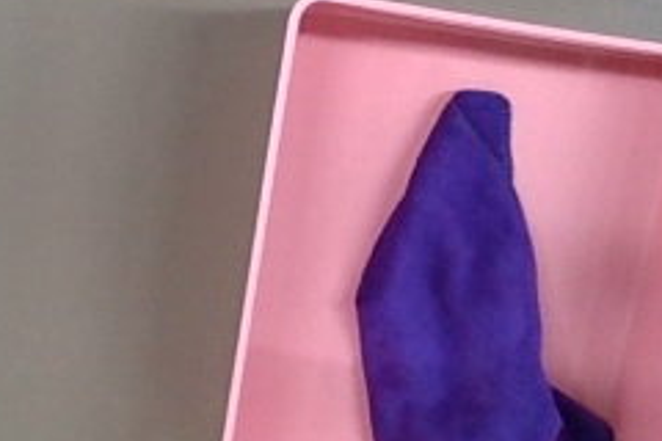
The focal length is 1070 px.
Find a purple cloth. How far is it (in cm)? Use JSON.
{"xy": [467, 406], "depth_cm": 59.1}
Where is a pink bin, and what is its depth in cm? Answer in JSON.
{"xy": [652, 144], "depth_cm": 59.5}
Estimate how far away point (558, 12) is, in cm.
58.3
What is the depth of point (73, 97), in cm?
59.0
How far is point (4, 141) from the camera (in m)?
0.594
